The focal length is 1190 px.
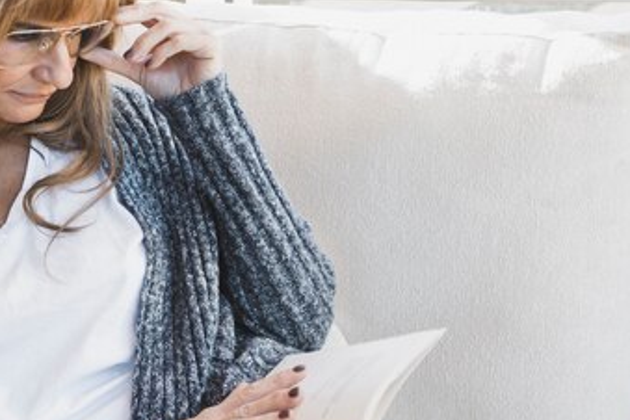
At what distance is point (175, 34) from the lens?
1313 mm

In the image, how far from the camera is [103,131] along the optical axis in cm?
132

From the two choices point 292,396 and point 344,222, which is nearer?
point 292,396

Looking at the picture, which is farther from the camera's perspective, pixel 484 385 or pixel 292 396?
pixel 484 385

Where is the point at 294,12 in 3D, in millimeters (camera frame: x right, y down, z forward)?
(-28, -268, 1603)

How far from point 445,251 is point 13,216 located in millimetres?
496

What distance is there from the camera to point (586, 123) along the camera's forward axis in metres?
1.38

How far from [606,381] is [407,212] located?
31 centimetres

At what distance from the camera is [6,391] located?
4.04ft

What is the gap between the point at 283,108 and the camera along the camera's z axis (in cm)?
148

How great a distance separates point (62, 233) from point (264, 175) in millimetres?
233

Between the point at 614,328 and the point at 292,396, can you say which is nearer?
the point at 292,396

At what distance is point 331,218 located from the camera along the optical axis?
1451 millimetres

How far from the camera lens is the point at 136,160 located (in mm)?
1358

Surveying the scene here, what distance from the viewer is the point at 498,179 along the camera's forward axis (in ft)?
4.56

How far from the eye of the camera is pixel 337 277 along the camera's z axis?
1.46 meters

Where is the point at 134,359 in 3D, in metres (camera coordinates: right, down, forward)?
(-0.19, 0.16, 1.27)

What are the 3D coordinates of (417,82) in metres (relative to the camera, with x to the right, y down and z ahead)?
(0.12, -0.15, 1.44)

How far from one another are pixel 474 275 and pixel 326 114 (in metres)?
0.27

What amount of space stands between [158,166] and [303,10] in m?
0.37

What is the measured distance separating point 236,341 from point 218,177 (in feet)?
0.63
